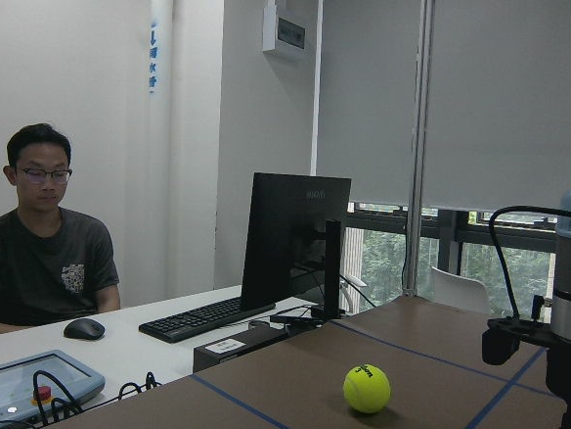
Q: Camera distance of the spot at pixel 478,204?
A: The spot at pixel 478,204 sits about 231.3 cm away.
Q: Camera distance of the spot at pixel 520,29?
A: The spot at pixel 520,29 sits about 215.1 cm away.
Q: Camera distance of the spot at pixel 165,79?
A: The spot at pixel 165,79 sits about 245.8 cm away.
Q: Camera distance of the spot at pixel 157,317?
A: The spot at pixel 157,317 sits about 134.3 cm away.
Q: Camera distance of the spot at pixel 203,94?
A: The spot at pixel 203,94 sits about 240.5 cm away.
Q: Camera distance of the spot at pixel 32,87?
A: The spot at pixel 32,87 sits about 227.2 cm away.
